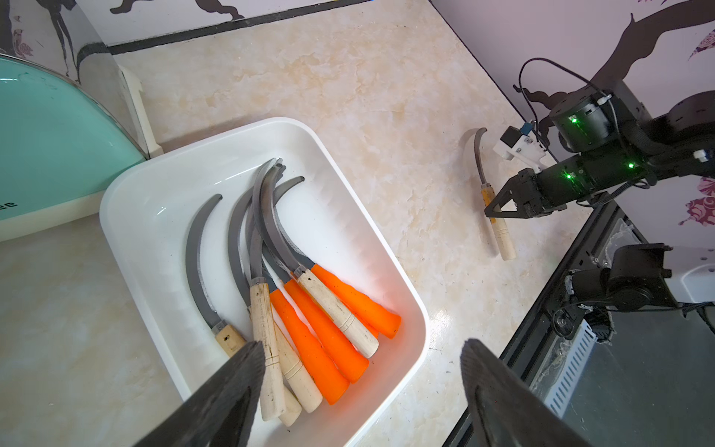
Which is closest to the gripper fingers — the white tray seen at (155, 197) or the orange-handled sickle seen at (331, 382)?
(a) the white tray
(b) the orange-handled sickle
b

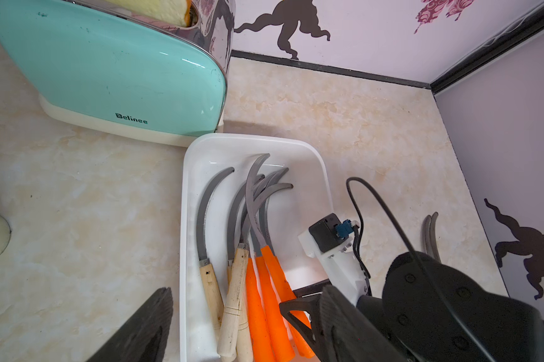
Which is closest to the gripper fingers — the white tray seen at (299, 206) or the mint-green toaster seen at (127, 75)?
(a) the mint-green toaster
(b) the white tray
a

